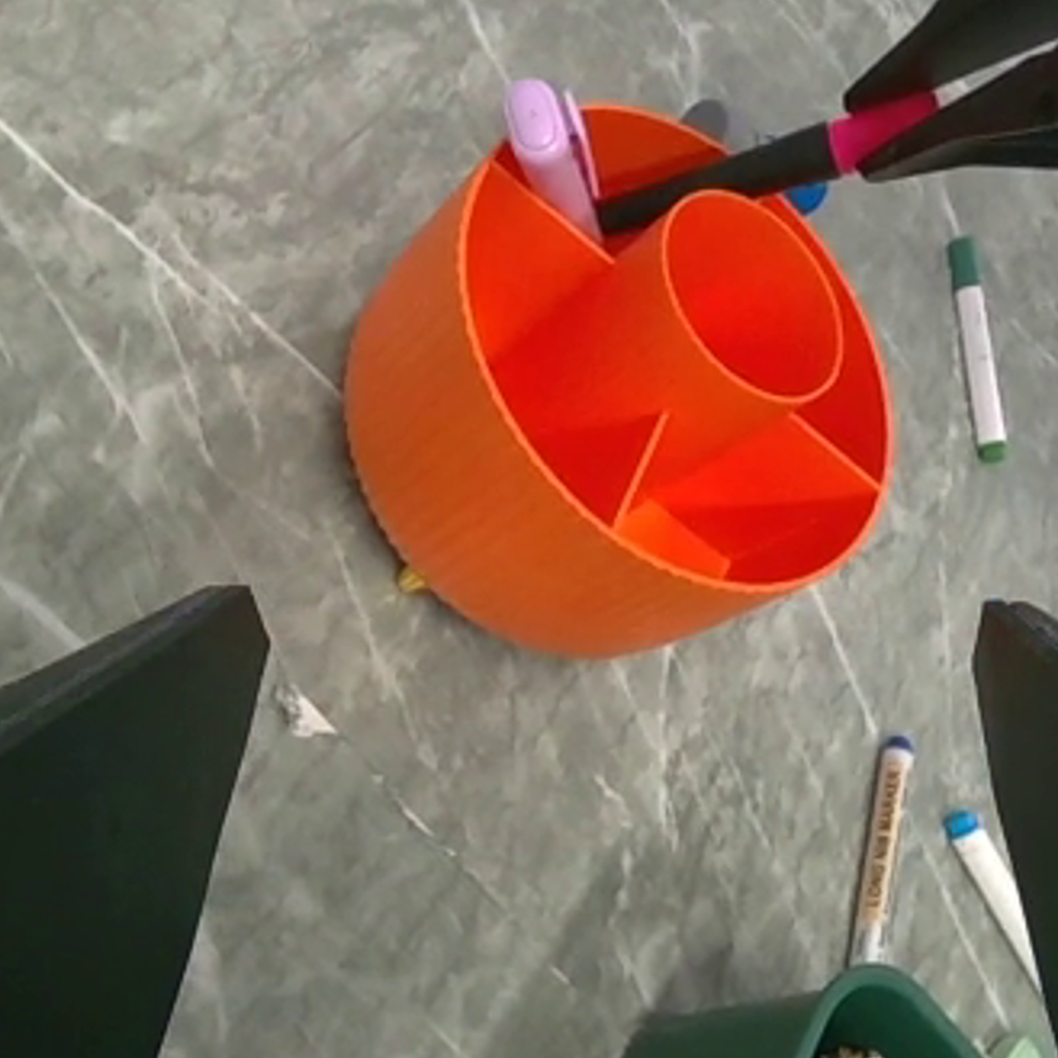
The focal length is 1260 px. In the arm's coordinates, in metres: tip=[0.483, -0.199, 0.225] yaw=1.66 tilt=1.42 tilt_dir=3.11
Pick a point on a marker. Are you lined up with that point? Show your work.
Marker: at (895, 763)
Where the gripper would land if it went straight down: (109, 882)
Offset right in the picture ≈ 0.269 m
Offset up in the picture ≈ 0.076 m
Picture right, in the arm's axes = (cos(yaw), sin(yaw)) = (cos(1.66), sin(1.66)) = (-0.089, 0.996)
Picture up, in the arm's axes = (-sin(yaw), cos(yaw)) = (-0.996, -0.089)
Move = offset right × picture right + offset up × picture up = 0.269 × (-0.089, 0.996) + 0.076 × (-0.996, -0.089) = (-0.100, 0.261) m
Target = tip + move = (0.483, -0.199) + (-0.100, 0.261) = (0.383, 0.062) m
Distance to move = √((-0.100)² + 0.261²) = 0.280 m
Lined up (within 0.02 m)? 0.280 ≥ 0.02, so no
